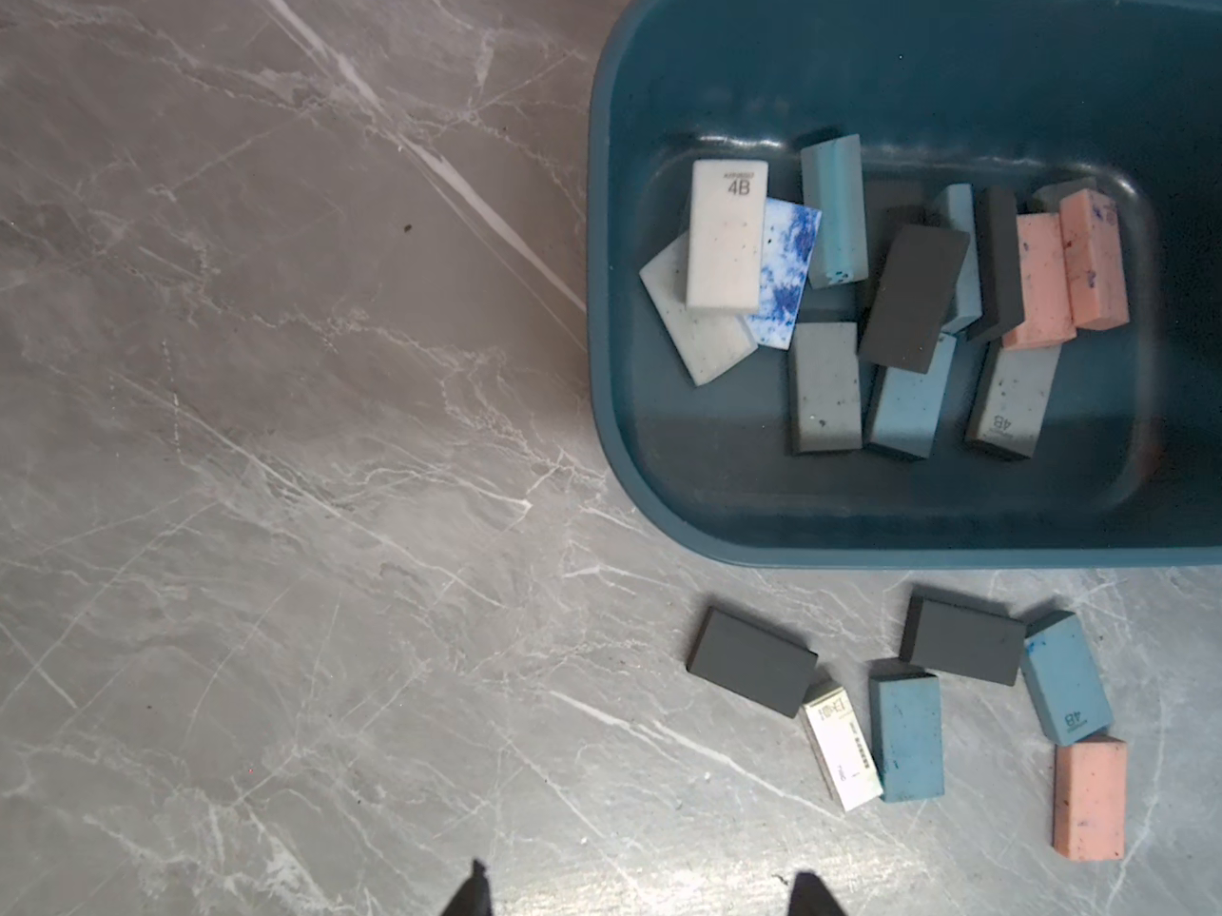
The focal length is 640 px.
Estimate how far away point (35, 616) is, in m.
0.220
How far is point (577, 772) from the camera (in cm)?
24.1
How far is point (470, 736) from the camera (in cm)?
23.7
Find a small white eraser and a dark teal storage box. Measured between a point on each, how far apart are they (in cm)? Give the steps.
Small white eraser: at (726, 184), depth ≈ 20.8 cm
Dark teal storage box: at (1170, 92), depth ≈ 22.1 cm
Offset across the image ≈ 16.0 cm
Depth offset = 22.1 - 20.8 = 1.3 cm
Total distance = √(offset across the image² + depth offset²) = √(16.0² + 1.3²) = 16.1 cm
